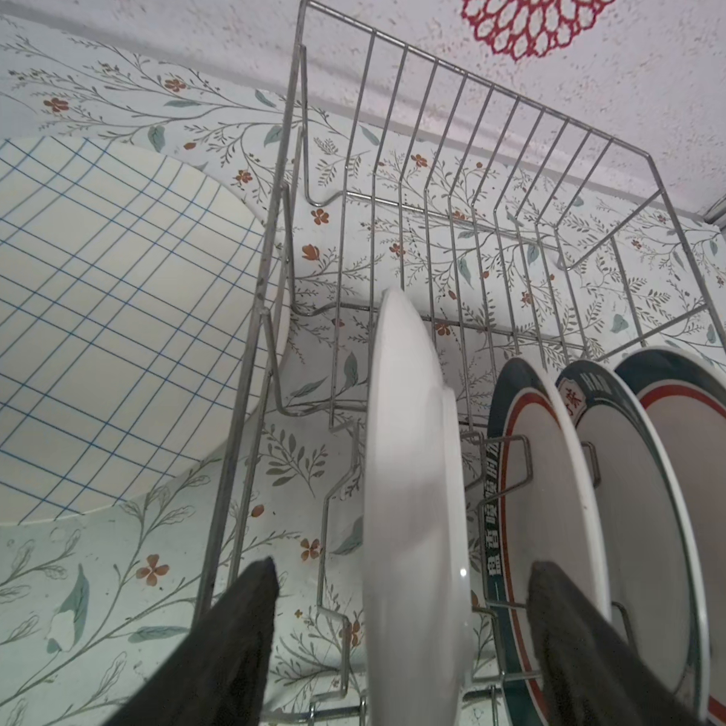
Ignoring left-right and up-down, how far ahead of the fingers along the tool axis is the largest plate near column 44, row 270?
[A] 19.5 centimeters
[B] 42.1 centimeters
A

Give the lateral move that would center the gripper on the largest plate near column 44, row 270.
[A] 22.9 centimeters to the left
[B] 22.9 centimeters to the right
A

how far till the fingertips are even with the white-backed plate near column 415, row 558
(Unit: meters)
0.006 meters

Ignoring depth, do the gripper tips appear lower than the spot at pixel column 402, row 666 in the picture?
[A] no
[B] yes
A

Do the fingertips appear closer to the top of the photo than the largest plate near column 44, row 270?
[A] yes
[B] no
B

